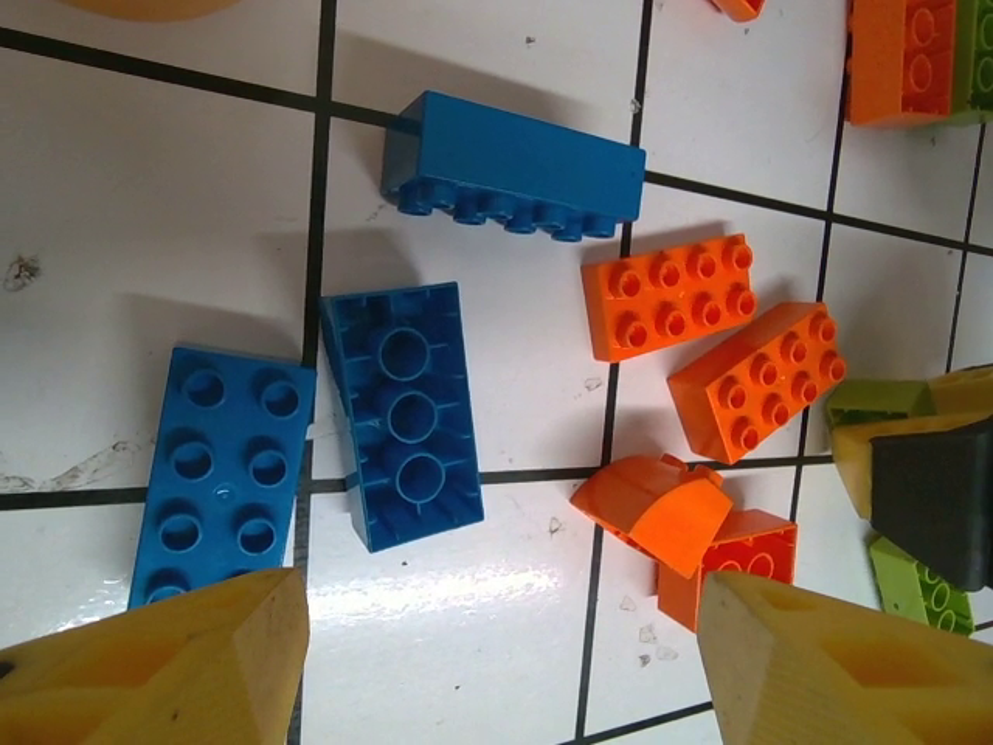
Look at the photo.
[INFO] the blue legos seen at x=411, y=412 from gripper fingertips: 71mm
